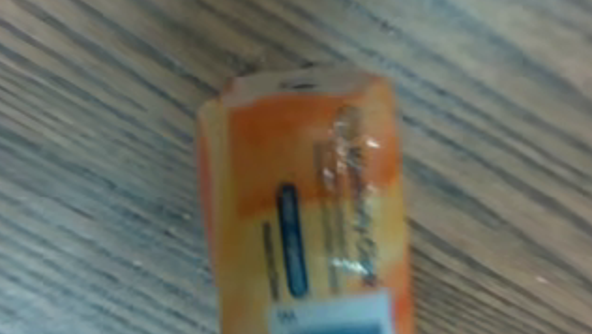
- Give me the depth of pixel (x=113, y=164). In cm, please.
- ~12.5 centimetres
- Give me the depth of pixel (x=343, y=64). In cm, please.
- ~12.3 centimetres
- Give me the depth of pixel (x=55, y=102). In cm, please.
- ~12.2 centimetres
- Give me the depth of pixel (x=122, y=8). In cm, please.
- ~11.9 centimetres
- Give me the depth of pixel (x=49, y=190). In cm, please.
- ~12.5 centimetres
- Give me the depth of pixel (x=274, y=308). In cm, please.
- ~7.5 centimetres
